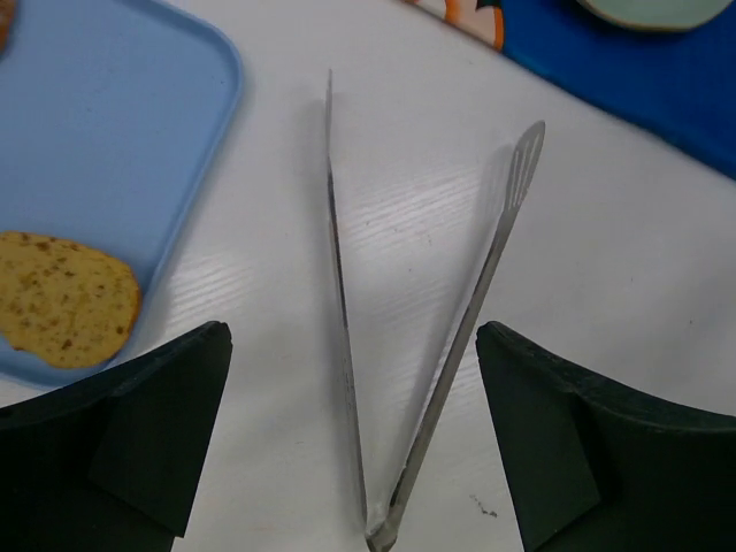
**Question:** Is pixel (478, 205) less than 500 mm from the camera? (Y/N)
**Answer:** Y.

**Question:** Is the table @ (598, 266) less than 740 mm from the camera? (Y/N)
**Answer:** Y.

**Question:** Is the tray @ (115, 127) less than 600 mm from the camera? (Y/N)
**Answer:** Y.

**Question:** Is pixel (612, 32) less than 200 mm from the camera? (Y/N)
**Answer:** N.

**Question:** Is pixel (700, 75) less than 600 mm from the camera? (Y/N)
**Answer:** Y.

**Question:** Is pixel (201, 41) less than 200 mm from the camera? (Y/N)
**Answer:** N.

